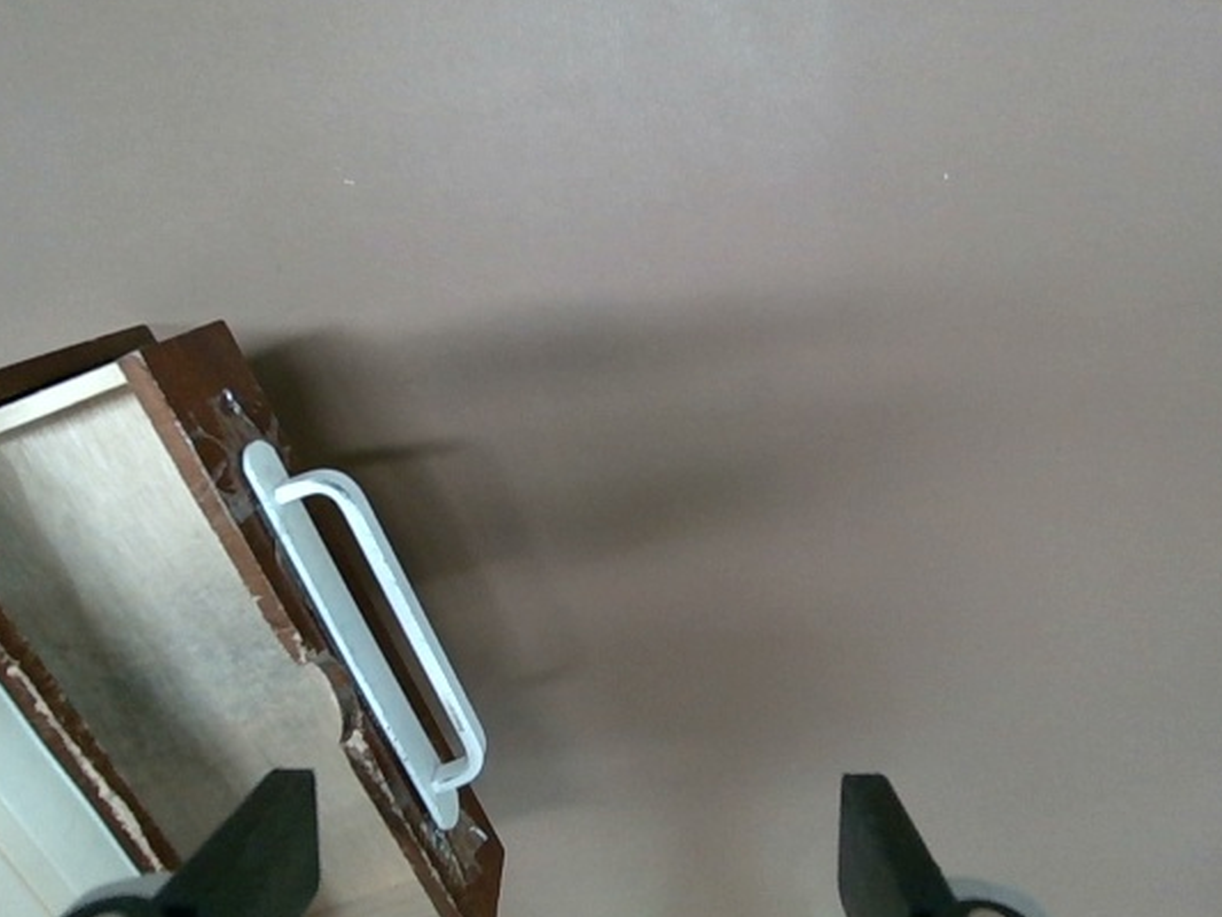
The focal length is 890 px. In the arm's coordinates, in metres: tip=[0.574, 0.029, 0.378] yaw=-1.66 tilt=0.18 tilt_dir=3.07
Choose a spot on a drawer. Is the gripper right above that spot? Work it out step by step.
Drawer: at (122, 581)
Where the gripper would land: (610, 326)
Error right in the picture: about -0.240 m
Error up in the picture: about -0.099 m
Picture right, in the arm's axes = (cos(yaw), sin(yaw)) = (cos(-1.66), sin(-1.66)) = (-0.089, -0.996)
Picture up, in the arm's axes = (-sin(yaw), cos(yaw)) = (0.996, -0.089)
Move = error right * picture right + error up * picture up = -0.240 * (-0.089, -0.996) + (-0.099) * (0.996, -0.089) = (-0.077, 0.248) m
Target = tip + move = (0.574, 0.029) + (-0.077, 0.248) = (0.497, 0.277) m
Length of the move = sqrt((-0.077)^2 + 0.248^2) = 0.260 m
Lined up (within 0.02 m)? 0.260 >= 0.02, so no
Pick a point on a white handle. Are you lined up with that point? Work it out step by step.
White handle: at (439, 778)
Where the gripper would land: (610, 326)
Error right in the picture: about -0.084 m
Error up in the picture: about -0.187 m
Picture right, in the arm's axes = (cos(yaw), sin(yaw)) = (cos(-1.66), sin(-1.66)) = (-0.089, -0.996)
Picture up, in the arm's axes = (-sin(yaw), cos(yaw)) = (0.996, -0.089)
Move = error right * picture right + error up * picture up = -0.084 * (-0.089, -0.996) + (-0.187) * (0.996, -0.089) = (-0.179, 0.100) m
Target = tip + move = (0.574, 0.029) + (-0.179, 0.100) = (0.395, 0.129) m
Length of the move = sqrt((-0.179)^2 + 0.100^2) = 0.205 m
Lined up (within 0.02 m)? 0.205 >= 0.02, so no
